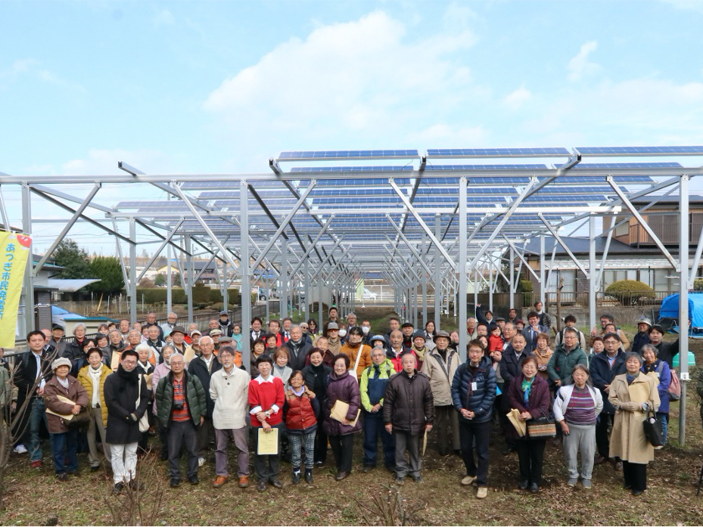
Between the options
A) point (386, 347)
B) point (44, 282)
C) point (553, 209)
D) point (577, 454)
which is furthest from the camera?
point (44, 282)

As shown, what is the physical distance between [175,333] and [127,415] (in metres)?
1.53

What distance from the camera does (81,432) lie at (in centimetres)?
629

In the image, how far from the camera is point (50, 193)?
8.53m

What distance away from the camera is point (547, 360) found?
249 inches

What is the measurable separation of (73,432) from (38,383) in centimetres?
73

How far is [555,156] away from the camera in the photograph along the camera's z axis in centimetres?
660

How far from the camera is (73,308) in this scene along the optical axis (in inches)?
1214

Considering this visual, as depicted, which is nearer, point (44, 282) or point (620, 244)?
point (44, 282)

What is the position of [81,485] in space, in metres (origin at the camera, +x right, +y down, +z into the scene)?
(-2.84, 2.34, 5.67)

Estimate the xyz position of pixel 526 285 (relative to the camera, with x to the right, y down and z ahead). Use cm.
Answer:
(931, 116, 2720)

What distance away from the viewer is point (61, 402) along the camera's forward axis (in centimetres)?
560

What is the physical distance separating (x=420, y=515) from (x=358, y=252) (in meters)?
18.0

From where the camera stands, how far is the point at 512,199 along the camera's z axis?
9.75 m

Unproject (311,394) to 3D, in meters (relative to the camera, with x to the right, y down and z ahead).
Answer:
(-0.42, 1.39, 5.58)

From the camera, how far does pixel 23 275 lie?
6.29 metres

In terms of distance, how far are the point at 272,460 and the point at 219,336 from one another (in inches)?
117

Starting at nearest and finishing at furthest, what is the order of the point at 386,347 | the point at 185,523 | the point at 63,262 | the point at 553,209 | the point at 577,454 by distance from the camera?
the point at 185,523 < the point at 577,454 < the point at 386,347 < the point at 553,209 < the point at 63,262

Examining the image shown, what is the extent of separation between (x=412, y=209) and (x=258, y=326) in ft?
11.5

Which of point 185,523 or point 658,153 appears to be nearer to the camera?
point 185,523

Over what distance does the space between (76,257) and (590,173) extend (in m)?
37.6

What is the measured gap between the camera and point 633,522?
4.28m

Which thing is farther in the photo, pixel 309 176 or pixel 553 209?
pixel 553 209
